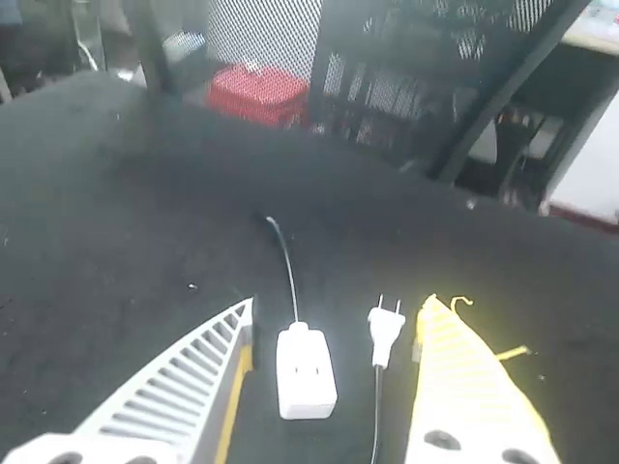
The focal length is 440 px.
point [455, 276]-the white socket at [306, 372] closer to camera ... the white socket at [306, 372]
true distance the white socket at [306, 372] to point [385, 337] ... 7.0 centimetres
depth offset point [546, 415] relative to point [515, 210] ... -16.8 centimetres
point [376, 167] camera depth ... 46.7 centimetres
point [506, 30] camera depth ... 43.5 centimetres
